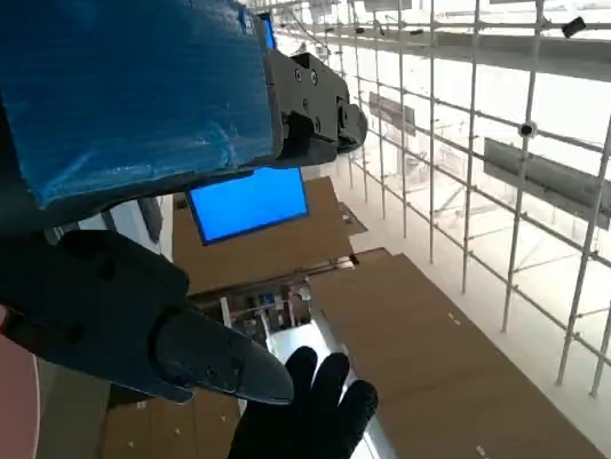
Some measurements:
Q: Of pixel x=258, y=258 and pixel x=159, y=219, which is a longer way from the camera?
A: pixel x=258, y=258
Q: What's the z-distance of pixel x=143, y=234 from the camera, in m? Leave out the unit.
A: 1.13
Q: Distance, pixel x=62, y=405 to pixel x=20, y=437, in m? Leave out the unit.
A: 2.21
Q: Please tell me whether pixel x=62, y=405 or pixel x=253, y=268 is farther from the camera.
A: pixel x=253, y=268
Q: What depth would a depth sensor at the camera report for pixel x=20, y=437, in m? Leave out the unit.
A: 0.27
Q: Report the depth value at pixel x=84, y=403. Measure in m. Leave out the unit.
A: 2.34
